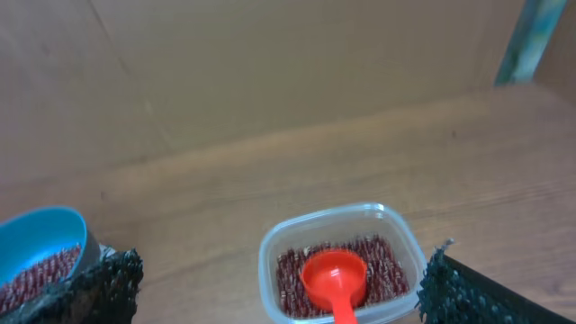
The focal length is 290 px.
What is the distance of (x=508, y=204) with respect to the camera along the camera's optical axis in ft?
1.243

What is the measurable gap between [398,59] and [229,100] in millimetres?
308

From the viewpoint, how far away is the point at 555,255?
0.323 m

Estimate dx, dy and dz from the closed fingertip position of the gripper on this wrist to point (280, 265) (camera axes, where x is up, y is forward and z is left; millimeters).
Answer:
(-84, 235, 6)

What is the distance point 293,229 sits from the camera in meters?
0.327

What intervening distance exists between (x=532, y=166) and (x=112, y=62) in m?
0.647

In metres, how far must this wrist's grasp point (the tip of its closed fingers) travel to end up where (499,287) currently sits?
0.058

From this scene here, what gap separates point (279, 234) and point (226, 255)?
11.2cm

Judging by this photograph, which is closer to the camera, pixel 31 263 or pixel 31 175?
pixel 31 263

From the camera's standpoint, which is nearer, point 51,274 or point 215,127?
point 51,274

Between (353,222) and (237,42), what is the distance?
32.5cm

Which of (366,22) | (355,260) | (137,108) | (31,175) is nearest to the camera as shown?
(355,260)

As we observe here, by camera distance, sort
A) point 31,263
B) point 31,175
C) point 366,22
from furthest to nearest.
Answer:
point 31,175 → point 366,22 → point 31,263

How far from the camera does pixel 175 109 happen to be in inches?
20.55

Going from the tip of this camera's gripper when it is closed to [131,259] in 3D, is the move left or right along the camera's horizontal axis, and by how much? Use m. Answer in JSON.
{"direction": "left", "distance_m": 0.047}

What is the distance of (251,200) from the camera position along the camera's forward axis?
0.459 meters

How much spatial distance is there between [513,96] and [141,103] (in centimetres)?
67.6

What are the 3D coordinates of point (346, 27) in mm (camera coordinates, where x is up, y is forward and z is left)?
(213, 466, -98)

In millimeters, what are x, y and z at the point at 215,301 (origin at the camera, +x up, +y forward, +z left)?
(-169, 351, 84)

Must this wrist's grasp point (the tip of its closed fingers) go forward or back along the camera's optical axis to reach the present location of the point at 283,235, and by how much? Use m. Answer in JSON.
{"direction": "forward", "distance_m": 0.231}

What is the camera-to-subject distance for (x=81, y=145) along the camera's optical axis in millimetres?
548

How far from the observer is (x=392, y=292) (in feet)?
0.961

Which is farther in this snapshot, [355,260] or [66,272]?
[66,272]

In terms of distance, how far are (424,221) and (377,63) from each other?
28.4 cm

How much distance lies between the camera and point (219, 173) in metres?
0.517

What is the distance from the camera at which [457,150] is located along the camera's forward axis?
46.3 cm

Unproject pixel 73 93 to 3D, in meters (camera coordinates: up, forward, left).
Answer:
(0.111, 0.479, 0.351)
